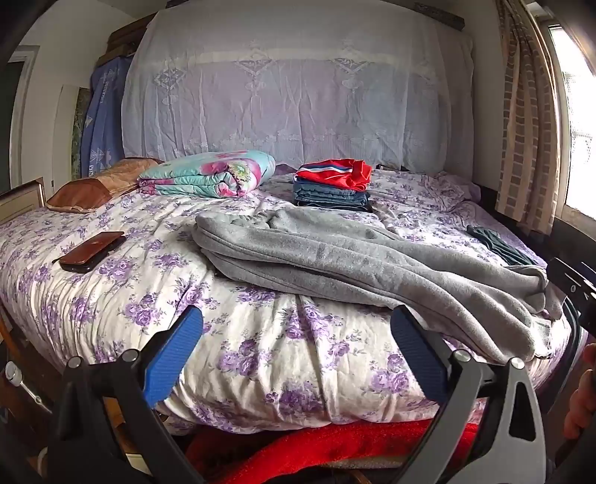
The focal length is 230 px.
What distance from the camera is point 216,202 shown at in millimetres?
633

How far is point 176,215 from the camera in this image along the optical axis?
1.678ft

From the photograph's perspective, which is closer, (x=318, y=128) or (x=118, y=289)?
(x=118, y=289)

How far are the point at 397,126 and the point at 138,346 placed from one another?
44.31 inches

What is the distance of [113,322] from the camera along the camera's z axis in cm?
18.4

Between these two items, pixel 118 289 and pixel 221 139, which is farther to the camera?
pixel 221 139

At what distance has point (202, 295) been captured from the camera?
26.8 cm

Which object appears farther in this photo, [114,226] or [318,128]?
[318,128]

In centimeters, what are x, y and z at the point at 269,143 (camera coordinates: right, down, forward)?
(-12.8, -48.0, 100.6)

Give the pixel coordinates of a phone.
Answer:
(91, 251)

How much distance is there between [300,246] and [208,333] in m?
0.154

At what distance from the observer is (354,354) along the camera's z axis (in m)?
0.202

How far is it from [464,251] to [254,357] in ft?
1.790

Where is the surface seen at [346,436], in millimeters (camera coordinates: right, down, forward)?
(59, 228, 195)

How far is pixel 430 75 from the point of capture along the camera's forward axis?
763 millimetres

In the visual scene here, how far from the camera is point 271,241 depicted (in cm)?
31.0

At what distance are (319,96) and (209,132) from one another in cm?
55.8

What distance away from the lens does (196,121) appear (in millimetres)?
943
